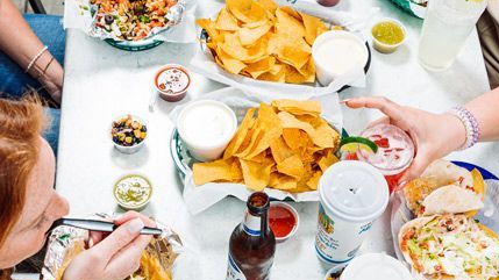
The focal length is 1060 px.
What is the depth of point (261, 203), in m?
1.375
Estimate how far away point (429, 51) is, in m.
1.789
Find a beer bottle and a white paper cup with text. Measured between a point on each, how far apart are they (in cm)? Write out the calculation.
Beer bottle: pixel (251, 251), depth ≈ 146.2 cm
White paper cup with text: pixel (348, 208), depth ≈ 146.3 cm
Difference in the image plane ≈ 14.7 cm
Depth difference = 146.3 - 146.2 = 0.1 cm
Distance = √(difference in the image plane² + depth difference²) = √(14.7² + 0.1²) = 14.7 cm
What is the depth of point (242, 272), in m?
1.485
